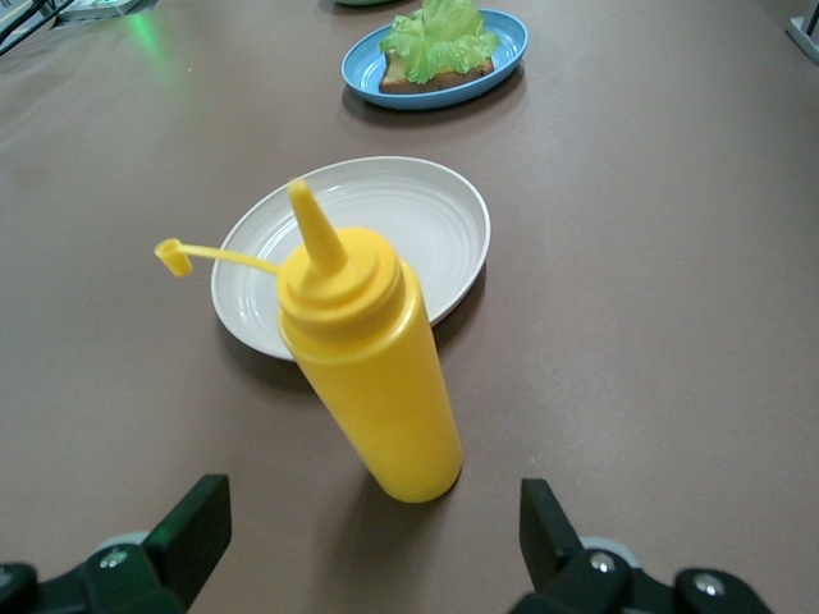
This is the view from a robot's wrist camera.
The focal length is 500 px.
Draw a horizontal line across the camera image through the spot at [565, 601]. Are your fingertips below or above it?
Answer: Above.
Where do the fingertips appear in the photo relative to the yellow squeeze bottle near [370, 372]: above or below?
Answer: Below.
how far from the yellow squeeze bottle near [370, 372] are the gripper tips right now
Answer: About 4.3 centimetres.
